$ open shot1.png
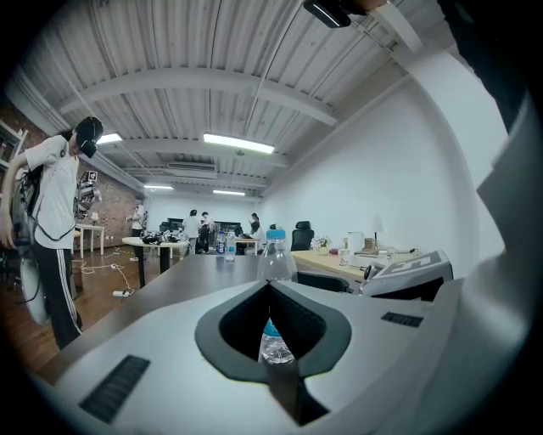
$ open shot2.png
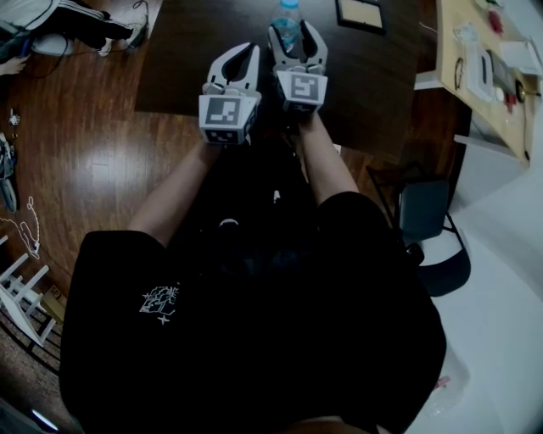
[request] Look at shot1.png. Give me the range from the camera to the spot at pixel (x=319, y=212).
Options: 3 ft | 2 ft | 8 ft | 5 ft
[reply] 8 ft
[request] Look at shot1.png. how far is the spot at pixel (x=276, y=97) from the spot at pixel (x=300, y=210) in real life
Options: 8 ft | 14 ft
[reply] 8 ft
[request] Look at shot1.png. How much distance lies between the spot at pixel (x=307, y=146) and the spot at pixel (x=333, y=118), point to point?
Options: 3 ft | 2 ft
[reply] 3 ft
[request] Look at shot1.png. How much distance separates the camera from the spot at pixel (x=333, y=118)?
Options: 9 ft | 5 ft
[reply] 5 ft
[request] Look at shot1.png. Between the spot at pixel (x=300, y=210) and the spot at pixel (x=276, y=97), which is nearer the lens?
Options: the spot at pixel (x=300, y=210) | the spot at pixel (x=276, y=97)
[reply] the spot at pixel (x=276, y=97)
